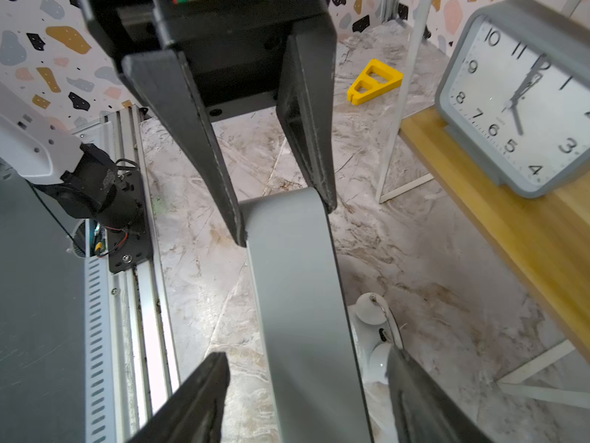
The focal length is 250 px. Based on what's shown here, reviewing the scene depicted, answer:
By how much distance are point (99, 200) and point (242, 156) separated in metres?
0.248

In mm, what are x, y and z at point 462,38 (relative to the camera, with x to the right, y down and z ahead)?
(162, -164, 231)

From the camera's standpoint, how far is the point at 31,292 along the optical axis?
17.84 inches

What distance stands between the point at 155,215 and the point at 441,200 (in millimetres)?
520

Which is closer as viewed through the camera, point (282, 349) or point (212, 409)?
point (212, 409)

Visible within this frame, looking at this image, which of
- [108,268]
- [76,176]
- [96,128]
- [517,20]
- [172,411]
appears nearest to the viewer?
[172,411]

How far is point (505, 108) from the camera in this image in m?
0.215

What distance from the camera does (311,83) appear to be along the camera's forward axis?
11.0 cm

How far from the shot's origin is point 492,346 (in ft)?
1.026

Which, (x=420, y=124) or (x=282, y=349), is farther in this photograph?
(x=420, y=124)

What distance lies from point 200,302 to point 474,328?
39.8 cm

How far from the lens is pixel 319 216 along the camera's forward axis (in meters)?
0.122

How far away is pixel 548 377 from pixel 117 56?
48.7cm

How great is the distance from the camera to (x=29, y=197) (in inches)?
21.74

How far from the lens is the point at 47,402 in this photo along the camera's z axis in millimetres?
369

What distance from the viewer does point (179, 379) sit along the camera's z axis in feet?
1.173

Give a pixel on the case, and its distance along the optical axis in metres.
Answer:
(296, 293), 0.117 metres

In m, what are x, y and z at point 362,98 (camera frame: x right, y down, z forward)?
(0.147, -0.248, 0.533)
